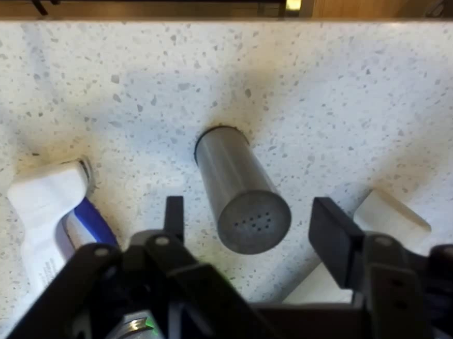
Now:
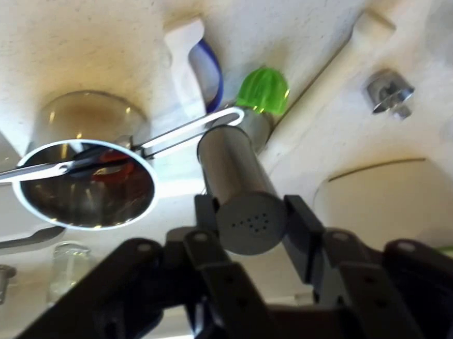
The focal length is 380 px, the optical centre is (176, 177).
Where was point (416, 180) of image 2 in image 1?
out of view
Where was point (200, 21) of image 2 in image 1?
[78, 171]
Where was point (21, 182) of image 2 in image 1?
out of view
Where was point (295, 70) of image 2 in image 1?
[256, 273]
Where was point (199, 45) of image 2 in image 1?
[76, 210]
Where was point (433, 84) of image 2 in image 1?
out of view
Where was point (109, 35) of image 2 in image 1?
out of view
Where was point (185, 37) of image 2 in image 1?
[48, 196]
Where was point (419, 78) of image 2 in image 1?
out of view
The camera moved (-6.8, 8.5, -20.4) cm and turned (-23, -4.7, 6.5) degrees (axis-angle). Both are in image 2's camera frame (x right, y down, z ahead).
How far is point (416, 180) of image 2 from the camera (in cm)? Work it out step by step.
In image 1: out of view, so can't triangulate
Estimated depth ~ 60.0 cm
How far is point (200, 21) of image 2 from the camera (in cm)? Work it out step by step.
In image 1: (78, 171)
Lens distortion: small
Without the rotation = (78, 171) rotated by (23, 4.7, -6.5) degrees = (95, 21)
Disparity in x = 95 - 200 = -105 px
Pixels from centre = 95 - 176 = -81 px
Depth = (focal length * move right - pixels from centre * move ahead) / disparity = (380 * (-6.8) - (-81) * (-20.4)) / (-105) = (-2584 - 1652.4) / (-105) = -4236.4 / (-105) = 40.3 cm
